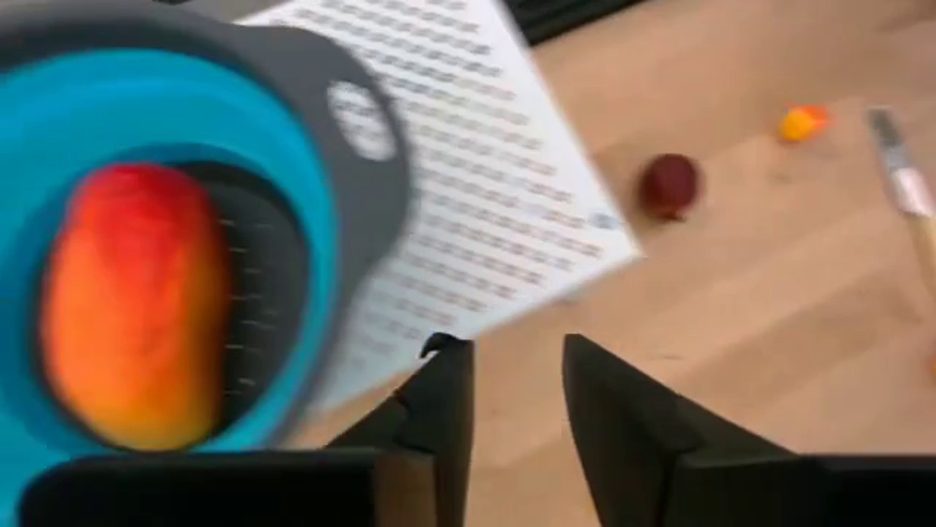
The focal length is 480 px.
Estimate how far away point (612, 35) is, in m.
0.424
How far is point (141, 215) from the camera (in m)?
0.186
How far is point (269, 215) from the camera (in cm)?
21.2
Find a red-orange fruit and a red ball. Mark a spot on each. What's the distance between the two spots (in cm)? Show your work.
Red-orange fruit: at (130, 305), depth ≈ 17.5 cm
Red ball: at (672, 186), depth ≈ 35.0 cm
Offset in the image plane ≈ 28.6 cm
Depth offset = 35.0 − 17.5 = 17.5 cm
Total distance = √(offset in the image plane² + depth offset²) = √(28.6² + 17.5²) = 33.5 cm
